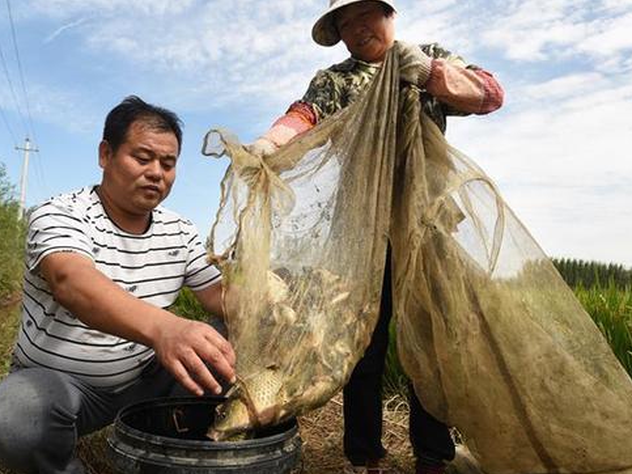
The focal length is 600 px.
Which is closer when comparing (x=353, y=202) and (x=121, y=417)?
(x=121, y=417)

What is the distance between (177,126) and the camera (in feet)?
6.99

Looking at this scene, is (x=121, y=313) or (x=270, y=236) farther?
(x=270, y=236)

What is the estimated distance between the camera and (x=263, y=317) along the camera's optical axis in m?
1.59

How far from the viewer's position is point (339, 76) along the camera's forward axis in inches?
84.9

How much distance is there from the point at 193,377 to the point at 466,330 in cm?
90

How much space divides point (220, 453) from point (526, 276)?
1095mm

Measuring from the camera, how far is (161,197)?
207 centimetres

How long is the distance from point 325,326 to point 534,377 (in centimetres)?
72

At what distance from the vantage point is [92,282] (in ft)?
5.13

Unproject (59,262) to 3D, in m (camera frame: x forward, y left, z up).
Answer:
(1.66, 0.70, -0.07)

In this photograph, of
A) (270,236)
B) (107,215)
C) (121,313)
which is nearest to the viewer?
(121,313)

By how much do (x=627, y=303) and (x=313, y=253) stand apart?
3.04 metres

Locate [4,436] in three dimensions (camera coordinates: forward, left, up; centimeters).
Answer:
(178, 90, -58)

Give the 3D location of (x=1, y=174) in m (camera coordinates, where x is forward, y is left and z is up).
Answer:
(17.67, 9.11, 1.82)

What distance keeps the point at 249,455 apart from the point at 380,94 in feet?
3.72

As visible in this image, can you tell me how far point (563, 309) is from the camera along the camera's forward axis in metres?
1.89

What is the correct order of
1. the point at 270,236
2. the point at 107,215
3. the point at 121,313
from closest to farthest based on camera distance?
the point at 121,313 < the point at 270,236 < the point at 107,215

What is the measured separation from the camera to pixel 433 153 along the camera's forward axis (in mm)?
1974

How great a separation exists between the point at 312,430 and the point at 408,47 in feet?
7.03

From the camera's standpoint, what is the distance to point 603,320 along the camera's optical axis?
3333 mm

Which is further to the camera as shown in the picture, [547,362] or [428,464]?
[428,464]

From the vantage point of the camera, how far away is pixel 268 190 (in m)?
1.83
